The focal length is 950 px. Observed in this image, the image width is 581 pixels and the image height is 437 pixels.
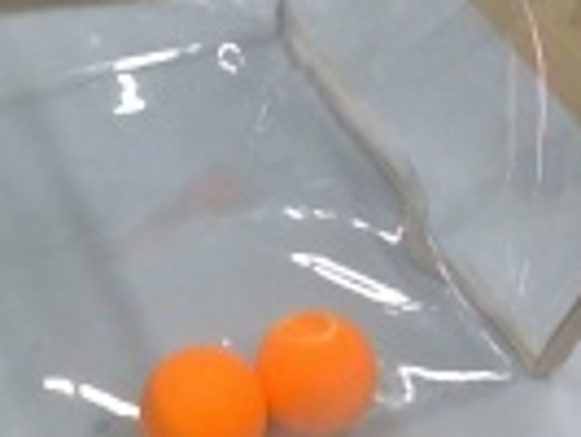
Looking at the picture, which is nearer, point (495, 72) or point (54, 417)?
point (54, 417)

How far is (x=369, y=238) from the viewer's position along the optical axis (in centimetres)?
38.4

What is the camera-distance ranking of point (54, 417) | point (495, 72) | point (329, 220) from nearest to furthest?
1. point (54, 417)
2. point (329, 220)
3. point (495, 72)

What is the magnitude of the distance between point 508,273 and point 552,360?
4.3 centimetres

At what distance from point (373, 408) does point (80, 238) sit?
0.13 metres

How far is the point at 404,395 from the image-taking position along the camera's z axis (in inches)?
13.52

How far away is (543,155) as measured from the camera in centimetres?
43.1

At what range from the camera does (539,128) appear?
0.44m

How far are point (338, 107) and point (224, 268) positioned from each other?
0.339 ft

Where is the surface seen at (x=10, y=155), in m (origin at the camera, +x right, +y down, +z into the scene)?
(-0.115, -0.026, 0.379)

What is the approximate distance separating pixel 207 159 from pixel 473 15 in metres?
0.17

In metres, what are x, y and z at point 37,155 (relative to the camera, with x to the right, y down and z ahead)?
(-0.105, -0.026, 0.382)

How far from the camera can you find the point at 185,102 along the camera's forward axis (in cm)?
41.4

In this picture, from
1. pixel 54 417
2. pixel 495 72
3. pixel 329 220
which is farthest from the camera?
pixel 495 72

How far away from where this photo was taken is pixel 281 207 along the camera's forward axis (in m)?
0.39

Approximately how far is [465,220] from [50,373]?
0.581 feet

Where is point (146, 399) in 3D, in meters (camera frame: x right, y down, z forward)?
(-0.045, 0.056, 0.293)

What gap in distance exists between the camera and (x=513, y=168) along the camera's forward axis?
0.42 m

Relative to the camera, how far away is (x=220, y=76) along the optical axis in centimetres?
42.8

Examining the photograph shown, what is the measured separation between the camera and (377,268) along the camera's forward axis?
376 mm

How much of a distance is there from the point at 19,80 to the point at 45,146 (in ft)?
0.13

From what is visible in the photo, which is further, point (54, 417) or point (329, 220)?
point (329, 220)
